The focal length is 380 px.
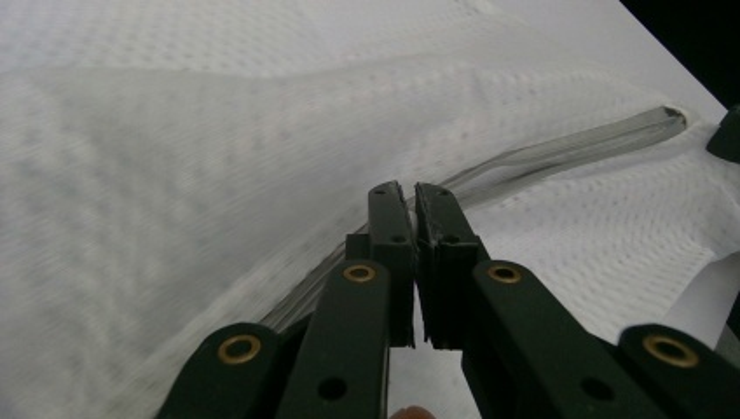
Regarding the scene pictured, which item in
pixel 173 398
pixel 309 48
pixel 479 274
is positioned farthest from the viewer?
pixel 309 48

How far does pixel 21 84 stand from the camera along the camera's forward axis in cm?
11.9

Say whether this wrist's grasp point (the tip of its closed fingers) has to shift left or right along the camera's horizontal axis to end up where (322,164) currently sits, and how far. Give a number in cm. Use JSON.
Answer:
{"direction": "left", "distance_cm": 2.8}

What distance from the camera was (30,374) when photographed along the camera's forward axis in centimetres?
9.6

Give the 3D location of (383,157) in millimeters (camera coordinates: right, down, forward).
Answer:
(6, -23, 165)

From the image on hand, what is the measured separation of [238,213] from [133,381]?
0.175 ft

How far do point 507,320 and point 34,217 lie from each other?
0.127 metres

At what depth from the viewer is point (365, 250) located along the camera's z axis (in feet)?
0.306

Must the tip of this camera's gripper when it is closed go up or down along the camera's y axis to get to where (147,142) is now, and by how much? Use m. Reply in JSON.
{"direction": "up", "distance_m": 0.025}

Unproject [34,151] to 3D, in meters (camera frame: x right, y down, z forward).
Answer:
(-0.100, -0.017, 0.112)

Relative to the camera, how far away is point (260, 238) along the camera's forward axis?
0.120 m

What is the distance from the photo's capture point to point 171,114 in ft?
0.444

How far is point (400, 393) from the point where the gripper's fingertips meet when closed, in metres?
0.054

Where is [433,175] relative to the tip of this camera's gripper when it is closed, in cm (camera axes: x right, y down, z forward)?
(1.9, -1.7, 5.9)

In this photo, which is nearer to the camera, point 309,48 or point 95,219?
point 95,219

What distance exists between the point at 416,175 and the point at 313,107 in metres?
0.053

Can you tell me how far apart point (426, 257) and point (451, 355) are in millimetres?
56

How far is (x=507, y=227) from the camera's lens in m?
0.174

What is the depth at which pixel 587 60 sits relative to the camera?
0.298 metres

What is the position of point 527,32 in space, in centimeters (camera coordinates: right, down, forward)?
(11.6, -13.0, 27.7)

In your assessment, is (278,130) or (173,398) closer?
(173,398)

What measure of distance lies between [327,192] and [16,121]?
0.318 feet

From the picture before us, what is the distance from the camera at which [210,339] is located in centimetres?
6.1

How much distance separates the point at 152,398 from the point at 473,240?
0.082 meters

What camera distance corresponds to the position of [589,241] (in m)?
0.192

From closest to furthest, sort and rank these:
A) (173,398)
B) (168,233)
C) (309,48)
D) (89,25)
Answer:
(173,398), (168,233), (89,25), (309,48)

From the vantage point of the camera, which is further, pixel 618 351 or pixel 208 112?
pixel 208 112
